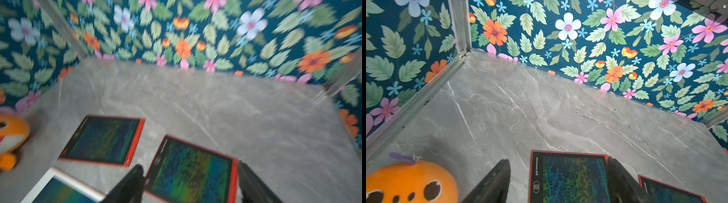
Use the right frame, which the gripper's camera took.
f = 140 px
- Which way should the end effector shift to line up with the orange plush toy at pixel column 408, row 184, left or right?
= left
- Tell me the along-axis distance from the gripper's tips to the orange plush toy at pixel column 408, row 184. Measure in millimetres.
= 43
